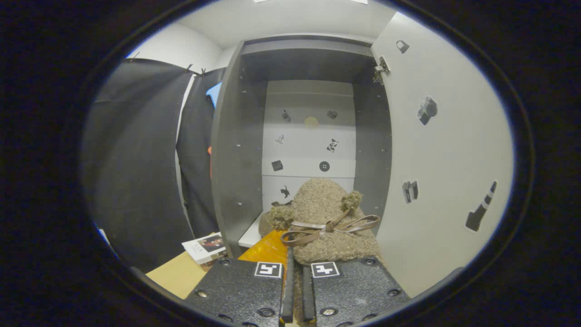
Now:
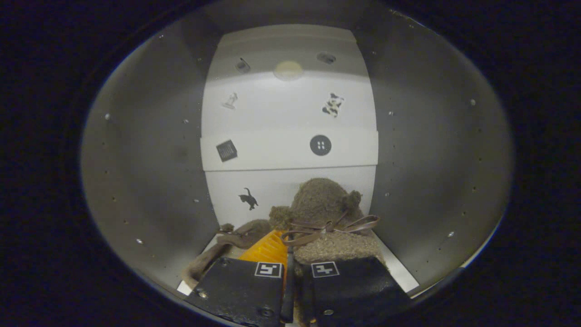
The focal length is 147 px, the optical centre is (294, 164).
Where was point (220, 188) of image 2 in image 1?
[270, 184]
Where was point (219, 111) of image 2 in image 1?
[274, 144]
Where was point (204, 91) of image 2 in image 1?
[263, 128]
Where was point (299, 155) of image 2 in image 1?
[313, 170]
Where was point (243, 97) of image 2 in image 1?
[287, 138]
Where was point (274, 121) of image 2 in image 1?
[303, 153]
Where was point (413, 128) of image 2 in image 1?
[368, 160]
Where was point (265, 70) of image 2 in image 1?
[299, 123]
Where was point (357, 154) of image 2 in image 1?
[344, 172]
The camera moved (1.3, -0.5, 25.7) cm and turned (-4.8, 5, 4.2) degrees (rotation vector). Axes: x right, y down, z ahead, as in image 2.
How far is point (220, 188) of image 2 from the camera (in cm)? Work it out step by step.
In image 1: (270, 184)
Lens distortion: too large to triangulate
Estimated depth ≈ 24.6 cm
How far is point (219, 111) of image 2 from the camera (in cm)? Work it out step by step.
In image 1: (274, 144)
Lens distortion: too large to triangulate
Estimated depth ≈ 21.7 cm
